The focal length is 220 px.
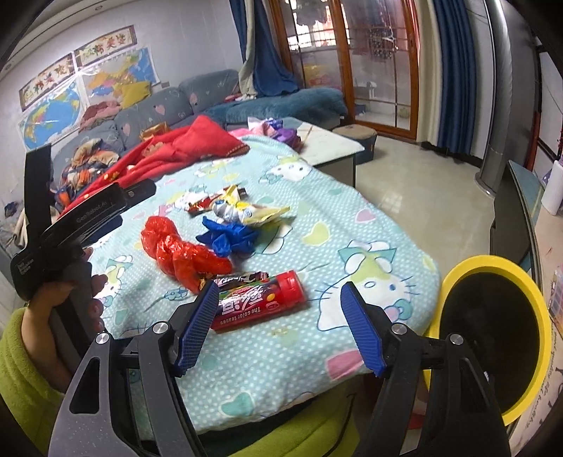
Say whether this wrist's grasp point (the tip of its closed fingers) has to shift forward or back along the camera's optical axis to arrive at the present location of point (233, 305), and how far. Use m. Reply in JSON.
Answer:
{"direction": "forward", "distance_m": 0.051}

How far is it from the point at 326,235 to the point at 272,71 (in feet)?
8.451

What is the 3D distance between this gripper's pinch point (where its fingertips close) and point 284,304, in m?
0.061

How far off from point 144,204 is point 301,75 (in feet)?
8.701

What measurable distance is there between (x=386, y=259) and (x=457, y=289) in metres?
0.155

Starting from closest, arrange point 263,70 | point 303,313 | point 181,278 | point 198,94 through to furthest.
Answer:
point 303,313 → point 181,278 → point 263,70 → point 198,94

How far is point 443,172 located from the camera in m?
1.279

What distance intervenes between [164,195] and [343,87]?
233.5 cm

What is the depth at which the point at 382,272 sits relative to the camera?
0.640ft

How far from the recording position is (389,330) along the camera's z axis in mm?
72

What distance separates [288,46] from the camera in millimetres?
1955

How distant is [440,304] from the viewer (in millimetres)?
205

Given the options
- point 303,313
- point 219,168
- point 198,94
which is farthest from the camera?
point 198,94

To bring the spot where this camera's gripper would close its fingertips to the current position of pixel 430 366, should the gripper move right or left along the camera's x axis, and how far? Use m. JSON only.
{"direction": "right", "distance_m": 0.059}

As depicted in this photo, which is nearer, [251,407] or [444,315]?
[251,407]

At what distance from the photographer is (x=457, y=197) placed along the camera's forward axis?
1.060 metres

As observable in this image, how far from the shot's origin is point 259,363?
0.156 metres

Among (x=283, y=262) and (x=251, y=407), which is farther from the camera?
(x=283, y=262)

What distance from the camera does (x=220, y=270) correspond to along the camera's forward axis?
0.734 ft

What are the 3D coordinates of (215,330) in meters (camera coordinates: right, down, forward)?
(-0.062, 0.095, 0.185)

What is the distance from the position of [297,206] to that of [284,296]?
0.158 meters

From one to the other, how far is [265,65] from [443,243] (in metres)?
2.506

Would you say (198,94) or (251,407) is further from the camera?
(198,94)

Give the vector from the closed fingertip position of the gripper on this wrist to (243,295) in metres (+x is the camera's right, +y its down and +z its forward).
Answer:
(-0.034, 0.021, 0.056)

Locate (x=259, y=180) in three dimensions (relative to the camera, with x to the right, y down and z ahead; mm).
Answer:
(-37, -92, 389)

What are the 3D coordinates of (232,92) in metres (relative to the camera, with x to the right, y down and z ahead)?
(-0.656, -1.899, 2.481)

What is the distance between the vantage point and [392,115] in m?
1.827
